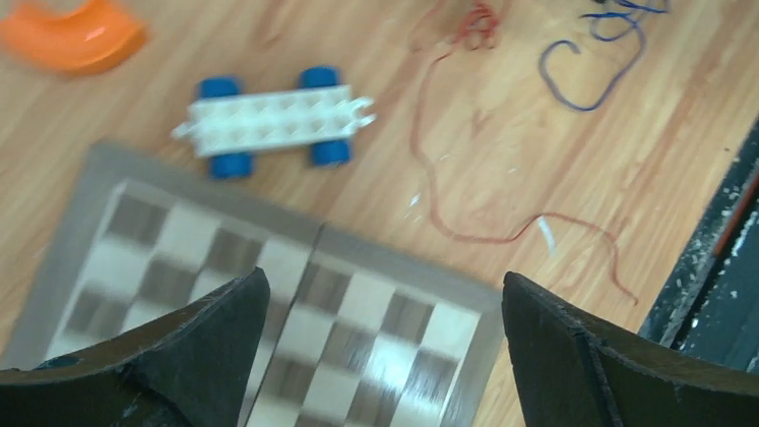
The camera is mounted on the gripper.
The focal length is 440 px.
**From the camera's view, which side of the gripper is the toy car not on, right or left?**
right

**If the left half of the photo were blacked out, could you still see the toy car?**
no

